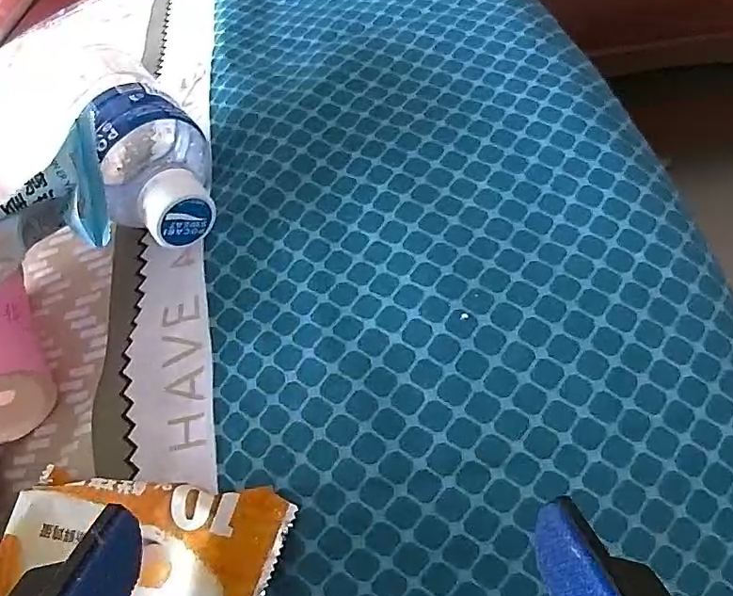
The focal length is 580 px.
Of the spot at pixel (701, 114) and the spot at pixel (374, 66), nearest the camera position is the spot at pixel (374, 66).
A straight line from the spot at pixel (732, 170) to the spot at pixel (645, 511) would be 0.82 meters long.
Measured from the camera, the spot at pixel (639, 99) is 0.56 meters away.
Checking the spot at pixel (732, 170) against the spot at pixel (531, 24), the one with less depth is the spot at pixel (531, 24).
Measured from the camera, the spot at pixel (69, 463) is 0.23 meters away.
